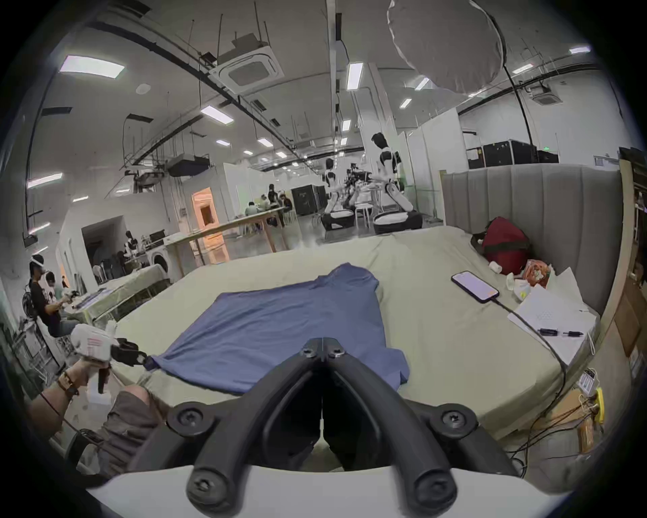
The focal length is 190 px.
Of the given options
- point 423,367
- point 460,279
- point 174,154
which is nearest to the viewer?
point 423,367

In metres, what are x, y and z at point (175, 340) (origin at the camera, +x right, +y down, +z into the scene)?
(-0.485, 0.265, 0.468)

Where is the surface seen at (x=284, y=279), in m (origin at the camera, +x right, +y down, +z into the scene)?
(-0.170, 0.089, 0.812)

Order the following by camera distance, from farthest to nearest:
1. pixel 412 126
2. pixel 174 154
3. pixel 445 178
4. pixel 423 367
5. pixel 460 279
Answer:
pixel 412 126 > pixel 174 154 > pixel 445 178 > pixel 460 279 > pixel 423 367

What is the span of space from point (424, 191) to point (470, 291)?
3.521 m

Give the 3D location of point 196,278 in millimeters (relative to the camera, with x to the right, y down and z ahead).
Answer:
(-902, 136, 1159)

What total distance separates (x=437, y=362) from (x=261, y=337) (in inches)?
16.04

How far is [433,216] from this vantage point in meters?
3.137

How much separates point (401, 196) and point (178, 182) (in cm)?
846.1

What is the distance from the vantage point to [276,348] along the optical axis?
0.406m

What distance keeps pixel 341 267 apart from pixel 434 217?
3230 mm

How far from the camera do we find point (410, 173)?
12.340 feet

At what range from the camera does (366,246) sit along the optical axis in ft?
3.376

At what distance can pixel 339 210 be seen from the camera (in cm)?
416.7

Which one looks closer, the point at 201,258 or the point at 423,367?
the point at 423,367

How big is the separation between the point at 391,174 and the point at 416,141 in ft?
5.142

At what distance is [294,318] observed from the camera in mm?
513

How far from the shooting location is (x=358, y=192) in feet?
15.920

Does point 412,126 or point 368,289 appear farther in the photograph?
point 412,126

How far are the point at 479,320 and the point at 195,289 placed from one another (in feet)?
4.083

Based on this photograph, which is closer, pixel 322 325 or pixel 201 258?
pixel 322 325

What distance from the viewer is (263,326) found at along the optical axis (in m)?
0.499

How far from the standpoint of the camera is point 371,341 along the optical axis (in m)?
0.372
